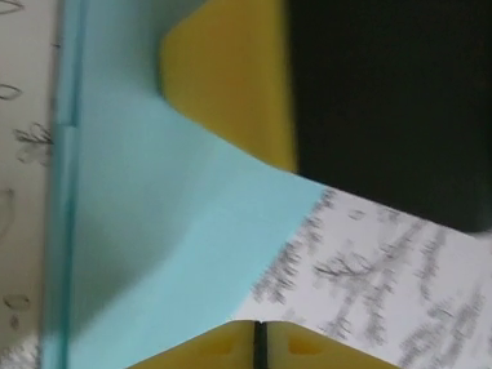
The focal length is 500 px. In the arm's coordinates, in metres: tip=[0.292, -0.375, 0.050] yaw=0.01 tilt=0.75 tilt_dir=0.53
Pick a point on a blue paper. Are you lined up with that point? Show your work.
Blue paper: at (167, 221)
Going straight down, the gripper lands at: (173, 296)
Gap right in the picture ≈ -0.001 m
Gap up in the picture ≈ 0.019 m
Picture right, in the arm's axes = (cos(yaw), sin(yaw)) = (cos(0.01), sin(0.01)) = (1.000, 0.010)
Picture up, in the arm's axes = (-sin(yaw), cos(yaw)) = (-0.010, 1.000)
Move = gap right × picture right + gap up × picture up = -0.001 × (1.000, 0.010) + 0.019 × (-0.010, 1.000) = (-0.001, 0.019) m
Goal = tip + move = (0.292, -0.375) + (-0.001, 0.019) = (0.291, -0.356) m
Length of the move = √((-0.001)² + 0.019²) = 0.019 m
Lined up (within 0.02 m)? 0.019 < 0.02, so yes
